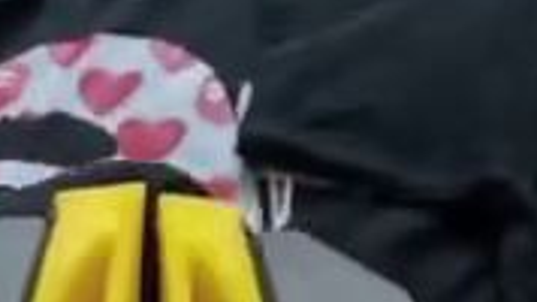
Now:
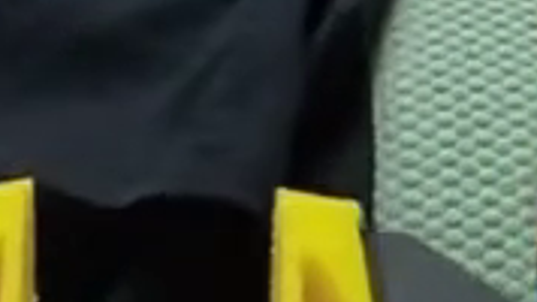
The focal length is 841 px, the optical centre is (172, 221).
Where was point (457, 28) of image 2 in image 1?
out of view
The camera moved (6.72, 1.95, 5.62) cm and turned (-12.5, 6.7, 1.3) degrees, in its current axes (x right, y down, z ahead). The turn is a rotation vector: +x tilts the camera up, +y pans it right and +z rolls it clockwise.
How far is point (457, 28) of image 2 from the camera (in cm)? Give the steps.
In image 1: out of view, so can't triangulate
Depth ≈ 29.1 cm
